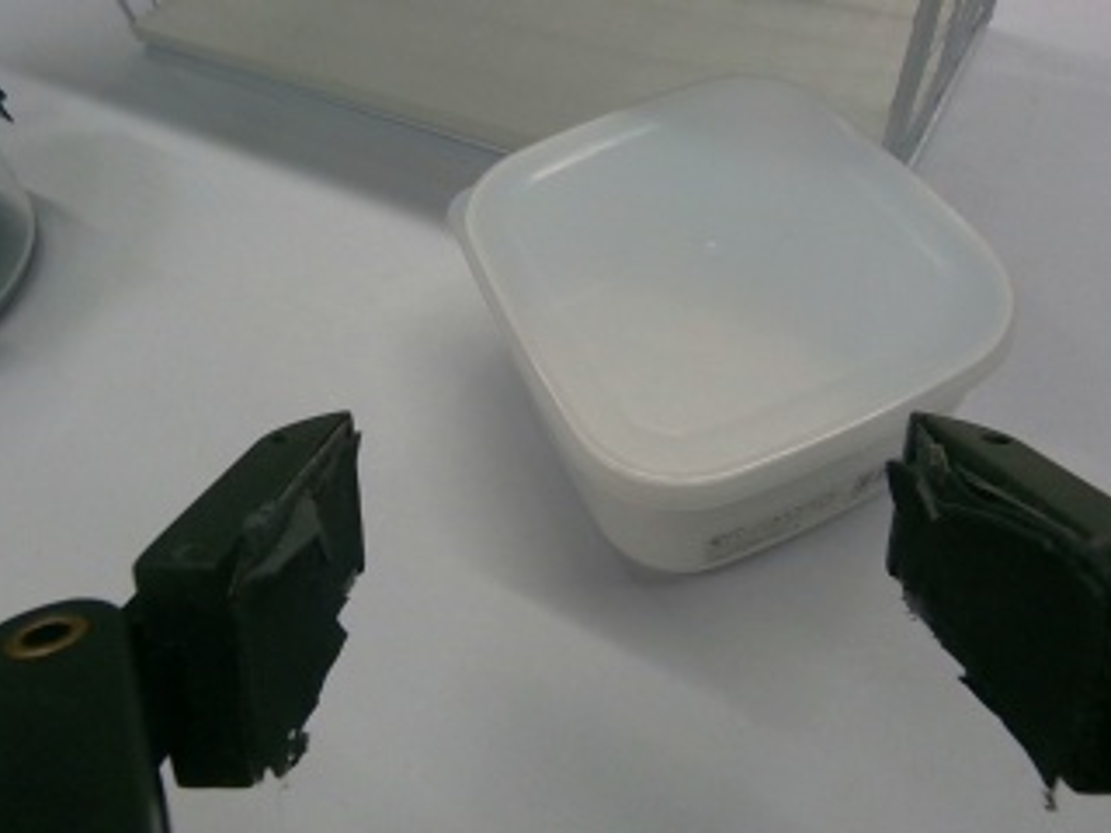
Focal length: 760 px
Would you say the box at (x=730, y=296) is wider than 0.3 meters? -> no
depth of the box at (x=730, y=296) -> about 18.3 centimeters
